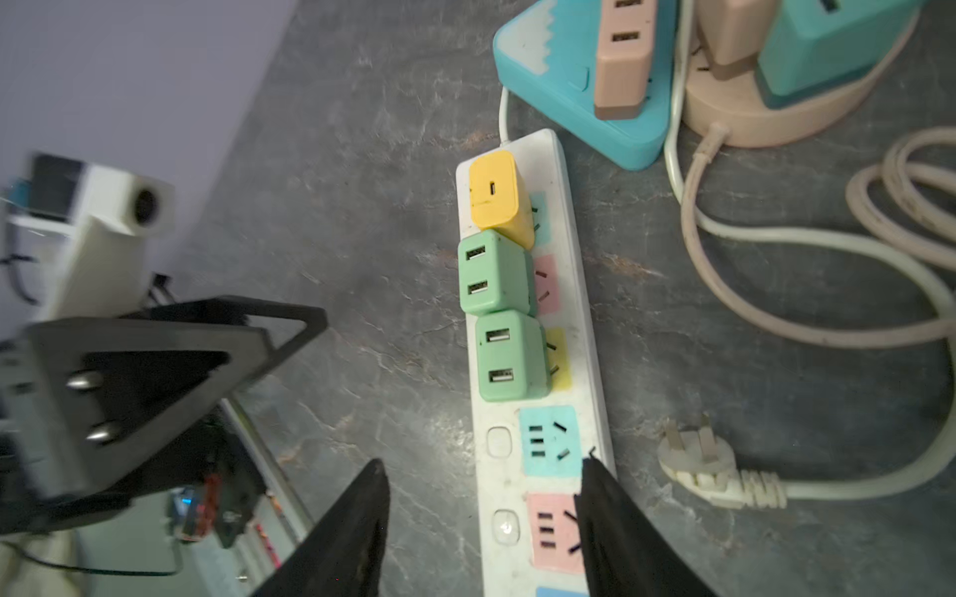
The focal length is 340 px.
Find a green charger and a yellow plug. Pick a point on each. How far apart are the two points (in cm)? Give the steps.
Green charger: at (496, 282), depth: about 16.9 cm
Yellow plug: at (499, 195), depth: about 18.2 cm
Difference across the image: about 4.5 cm
Depth difference = 18.2 - 16.9 = 1.3 cm
Total distance = sqrt(difference across the image^2 + depth difference^2) = sqrt(4.5^2 + 1.3^2) = 4.7 cm
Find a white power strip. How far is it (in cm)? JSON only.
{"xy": [529, 450], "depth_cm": 19.3}
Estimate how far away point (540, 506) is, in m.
0.185
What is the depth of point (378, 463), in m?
0.097
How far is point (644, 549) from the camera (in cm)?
6.5
